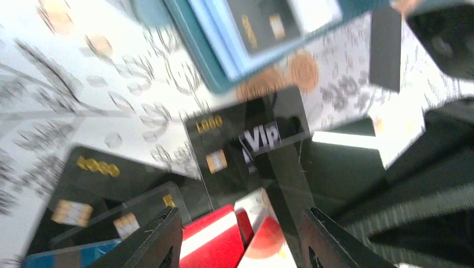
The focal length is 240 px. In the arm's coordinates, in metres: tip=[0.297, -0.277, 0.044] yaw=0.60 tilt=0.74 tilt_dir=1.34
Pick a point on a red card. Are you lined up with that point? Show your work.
Red card: at (213, 244)
Spot straight below the gripper: (203, 201)
Gap right in the picture ≈ 0.005 m
Gap up in the picture ≈ -0.023 m
Picture right, in the arm's axes = (cos(yaw), sin(yaw)) = (cos(0.60), sin(0.60)) = (0.825, 0.565)
Picture up, in the arm's axes = (-sin(yaw), cos(yaw)) = (-0.565, 0.825)
Move = gap right * picture right + gap up * picture up = 0.005 * (0.825, 0.565) + (-0.023) * (-0.565, 0.825) = (0.017, -0.016) m
Target = tip + move = (0.297, -0.277) + (0.017, -0.016) = (0.314, -0.293) m
Length of the move = sqrt(0.017^2 + (-0.016)^2) = 0.023 m
Lined up (within 0.02 m)? 0.023 >= 0.02, so no
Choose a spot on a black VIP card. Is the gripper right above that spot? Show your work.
Black VIP card: at (265, 22)
Spot straight below the gripper: (203, 201)
Gap right in the picture ≈ 0.033 m
Gap up in the picture ≈ 0.098 m
Picture right, in the arm's axes = (cos(yaw), sin(yaw)) = (cos(0.60), sin(0.60)) = (0.825, 0.565)
Picture up, in the arm's axes = (-sin(yaw), cos(yaw)) = (-0.565, 0.825)
Move = gap right * picture right + gap up * picture up = 0.033 * (0.825, 0.565) + 0.098 * (-0.565, 0.825) = (-0.028, 0.099) m
Target = tip + move = (0.297, -0.277) + (-0.028, 0.099) = (0.269, -0.178) m
Length of the move = sqrt((-0.028)^2 + 0.099^2) = 0.103 m
Lined up (within 0.02 m)? 0.103 >= 0.02, so no
